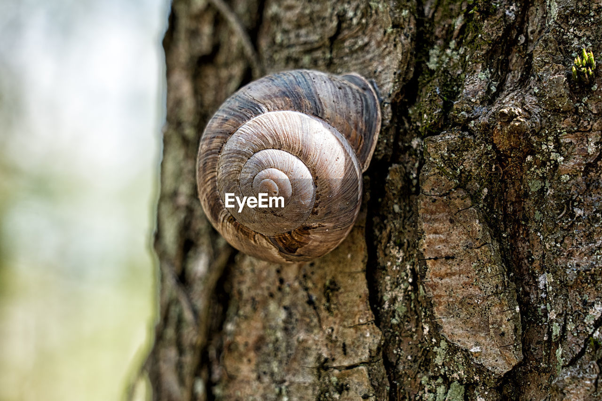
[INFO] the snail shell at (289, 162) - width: 39 millimetres
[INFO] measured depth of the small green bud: 91 millimetres
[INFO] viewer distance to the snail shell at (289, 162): 96 millimetres
